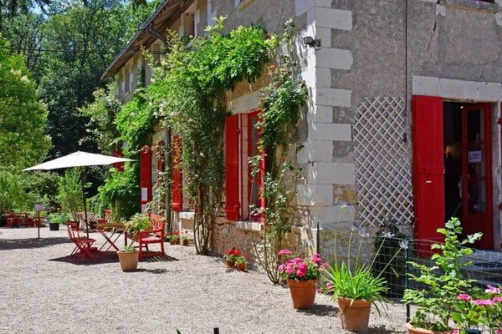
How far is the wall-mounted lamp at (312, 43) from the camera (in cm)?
692.2
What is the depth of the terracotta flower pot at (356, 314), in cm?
510.2
